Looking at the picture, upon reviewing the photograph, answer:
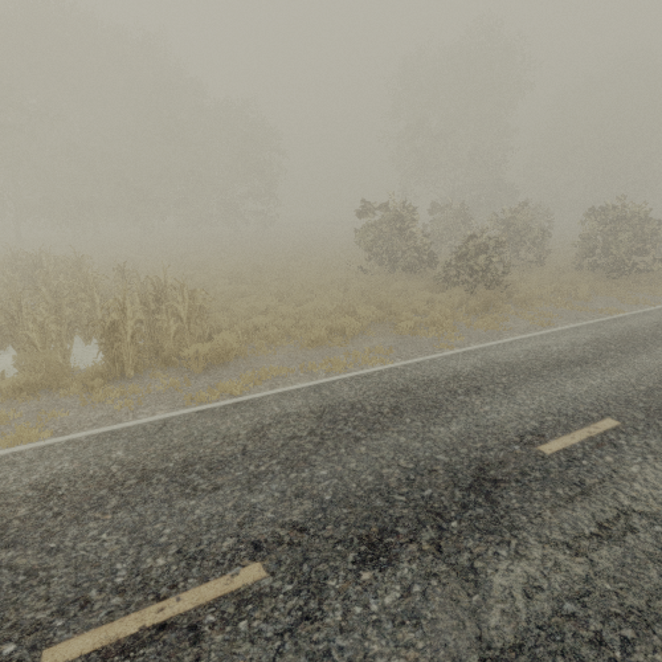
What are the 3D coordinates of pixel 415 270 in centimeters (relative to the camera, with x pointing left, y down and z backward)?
(-376, -278, -1960)

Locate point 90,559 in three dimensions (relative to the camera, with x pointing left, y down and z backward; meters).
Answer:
(2.29, 2.16, -3.92)

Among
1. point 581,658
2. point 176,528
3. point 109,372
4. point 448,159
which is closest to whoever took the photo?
point 581,658

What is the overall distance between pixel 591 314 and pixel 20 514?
1555 centimetres

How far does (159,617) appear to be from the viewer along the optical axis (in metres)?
3.43

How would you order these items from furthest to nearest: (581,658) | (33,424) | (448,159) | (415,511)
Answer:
(448,159)
(33,424)
(415,511)
(581,658)

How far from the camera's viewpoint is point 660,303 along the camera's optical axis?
15.4 meters

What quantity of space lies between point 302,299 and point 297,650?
11.6m

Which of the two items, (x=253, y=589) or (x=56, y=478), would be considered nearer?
(x=253, y=589)

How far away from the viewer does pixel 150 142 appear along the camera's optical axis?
3202 centimetres

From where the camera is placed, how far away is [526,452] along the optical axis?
5988 mm

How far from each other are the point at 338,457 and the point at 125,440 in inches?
122

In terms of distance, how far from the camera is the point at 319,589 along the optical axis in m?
3.78

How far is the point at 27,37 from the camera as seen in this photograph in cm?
2451

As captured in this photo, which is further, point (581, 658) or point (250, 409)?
point (250, 409)

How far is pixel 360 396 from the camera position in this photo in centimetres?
758

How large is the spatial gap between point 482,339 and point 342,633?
30.4 ft

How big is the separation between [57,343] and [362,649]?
908 centimetres

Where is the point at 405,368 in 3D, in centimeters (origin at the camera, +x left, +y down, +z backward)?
(-152, 77, -899)

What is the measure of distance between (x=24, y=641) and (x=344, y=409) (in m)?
4.79

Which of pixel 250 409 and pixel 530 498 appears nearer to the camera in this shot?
pixel 530 498

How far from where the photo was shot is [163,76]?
109 ft
